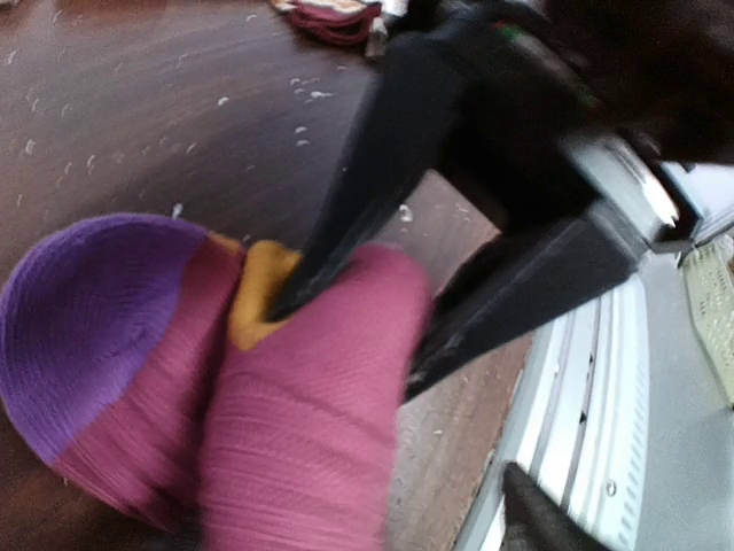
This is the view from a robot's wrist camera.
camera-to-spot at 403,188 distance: 0.083 m
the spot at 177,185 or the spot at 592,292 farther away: The spot at 177,185
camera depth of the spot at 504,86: 0.071 m
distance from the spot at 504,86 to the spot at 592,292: 0.048 m
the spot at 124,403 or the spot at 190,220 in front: The spot at 124,403
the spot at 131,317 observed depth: 0.085 m
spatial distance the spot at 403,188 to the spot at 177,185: 0.092 m
